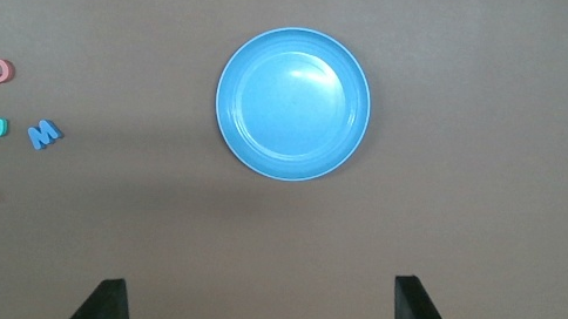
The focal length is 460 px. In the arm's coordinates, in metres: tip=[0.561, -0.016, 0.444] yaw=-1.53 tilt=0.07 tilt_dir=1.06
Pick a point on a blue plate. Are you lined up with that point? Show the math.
Blue plate: pixel (291, 103)
Where the gripper would land: (301, 136)
Offset right in the image: about -0.012 m
Offset up in the image: about 0.045 m
Image right, in the arm's axes = (cos(yaw), sin(yaw)) = (cos(-1.53), sin(-1.53)) = (0.041, -0.999)
Image up, in the arm's axes = (-sin(yaw), cos(yaw)) = (0.999, 0.041)
Move = offset right * image right + offset up * image up = -0.012 * (0.041, -0.999) + 0.045 * (0.999, 0.041) = (0.044, 0.014) m
Goal = tip + move = (0.561, -0.016) + (0.044, 0.014) = (0.605, -0.002) m
Length of the move = sqrt(0.044^2 + 0.014^2) = 0.046 m
Lined up (within 0.02 m)? 0.046 >= 0.02, so no
